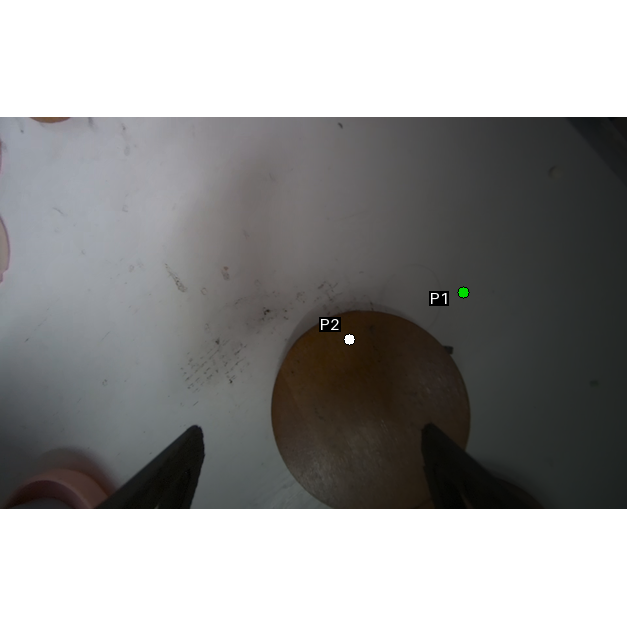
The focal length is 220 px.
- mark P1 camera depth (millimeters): 125
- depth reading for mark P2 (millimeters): 123
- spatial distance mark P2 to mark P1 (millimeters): 70
